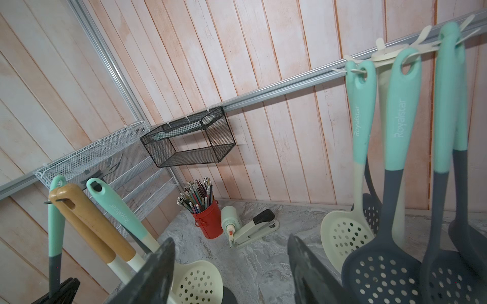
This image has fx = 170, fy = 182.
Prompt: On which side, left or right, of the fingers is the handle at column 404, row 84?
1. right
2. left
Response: 1

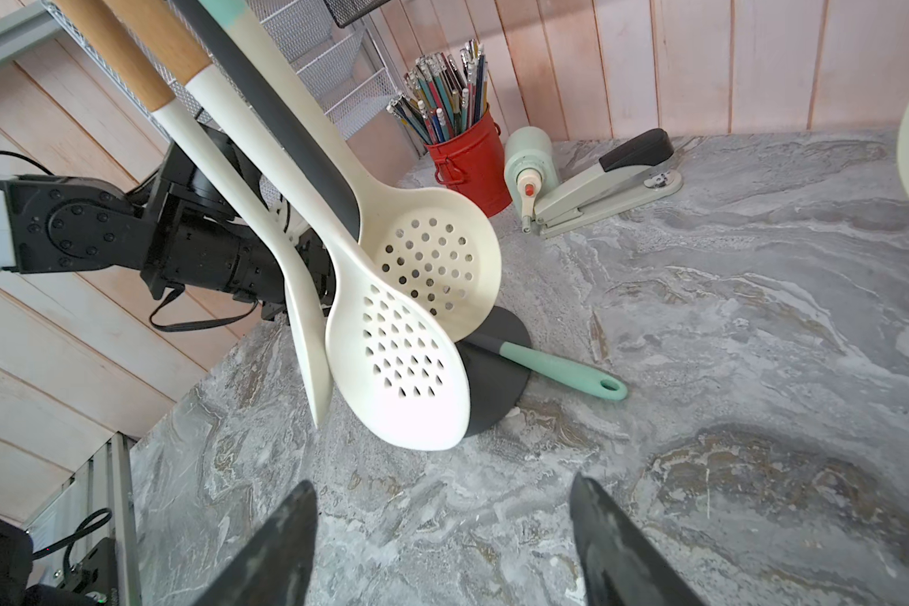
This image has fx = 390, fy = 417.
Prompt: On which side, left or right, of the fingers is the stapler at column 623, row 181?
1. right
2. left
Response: 1

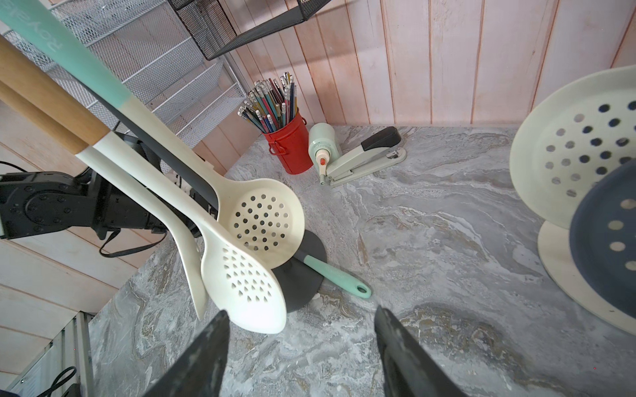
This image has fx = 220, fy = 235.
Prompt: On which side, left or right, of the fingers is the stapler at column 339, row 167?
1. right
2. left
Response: 1

